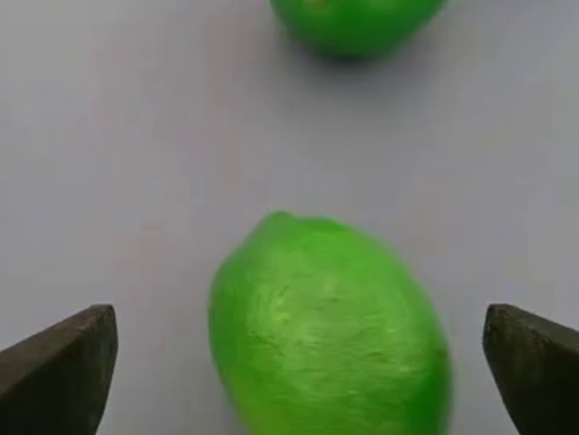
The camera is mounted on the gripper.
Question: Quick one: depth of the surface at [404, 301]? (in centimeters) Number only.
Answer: 11.0

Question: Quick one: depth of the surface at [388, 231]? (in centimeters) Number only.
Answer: 16.5

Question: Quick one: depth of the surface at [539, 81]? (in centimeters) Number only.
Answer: 20.3

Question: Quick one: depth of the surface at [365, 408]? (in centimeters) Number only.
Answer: 10.0

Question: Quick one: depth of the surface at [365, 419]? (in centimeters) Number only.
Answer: 10.0

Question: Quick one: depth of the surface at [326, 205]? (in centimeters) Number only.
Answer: 16.9

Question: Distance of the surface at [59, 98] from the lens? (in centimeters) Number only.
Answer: 18.6

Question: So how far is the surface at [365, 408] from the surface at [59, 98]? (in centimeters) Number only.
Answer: 15.3

